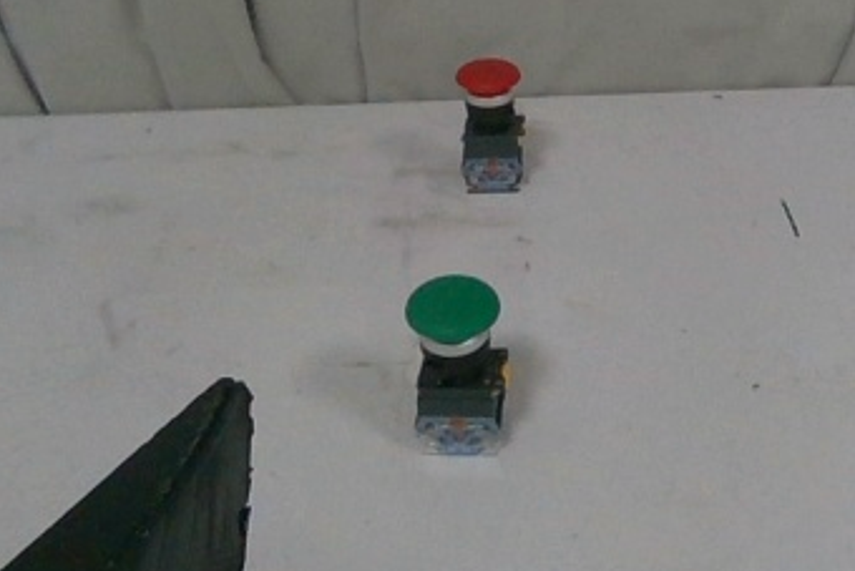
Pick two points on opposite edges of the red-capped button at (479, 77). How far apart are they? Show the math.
True size ≈ 3.6 cm
Edge pixels: (456, 77), (519, 77)
Size in pixels = 519 - 456 = 63 px
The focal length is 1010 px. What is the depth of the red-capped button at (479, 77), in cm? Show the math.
Distance = focal length × true size / size in pixels = 1010 × 3.6 / 63 = 57.7 cm
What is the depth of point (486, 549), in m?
0.389
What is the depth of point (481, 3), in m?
0.660
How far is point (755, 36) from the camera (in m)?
0.686
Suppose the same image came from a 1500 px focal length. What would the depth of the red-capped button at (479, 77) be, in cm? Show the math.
Distance = focal length × true size / size in pixels = 1500 × 3.6 / 63 = 85.7 cm
